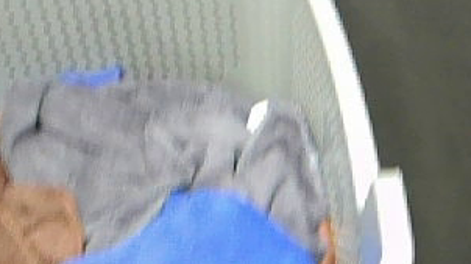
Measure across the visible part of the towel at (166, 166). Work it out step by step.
Actual span ≈ 18.2 cm
Edge pixels: (5, 161), (317, 171)
Span in pixels = √((317 − 5)² + (171 − 161)²) = 312 px
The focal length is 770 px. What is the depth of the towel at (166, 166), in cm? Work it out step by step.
Depth = focal length × actual span ÷ span in pixels = 770 × 18.2 ÷ 312 = 44.9 cm
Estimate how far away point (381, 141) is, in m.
0.573
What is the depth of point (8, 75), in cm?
53.1
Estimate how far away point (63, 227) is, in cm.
43.8
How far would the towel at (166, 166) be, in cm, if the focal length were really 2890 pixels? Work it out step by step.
Depth = focal length × actual span ÷ span in pixels = 2890 × 18.2 ÷ 312 = 168.6 cm
